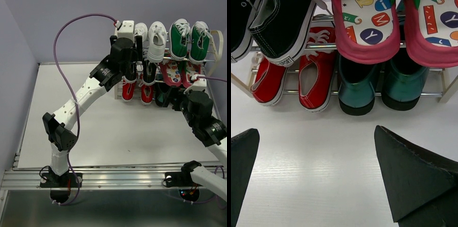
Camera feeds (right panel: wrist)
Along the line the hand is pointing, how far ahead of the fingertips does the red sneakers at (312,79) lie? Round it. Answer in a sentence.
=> The forward distance from the fingertips along the gripper's pointing direction to the red sneakers at (312,79) is 21 cm.
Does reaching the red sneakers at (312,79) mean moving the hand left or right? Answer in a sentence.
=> To center on the red sneakers at (312,79), the arm must translate left.
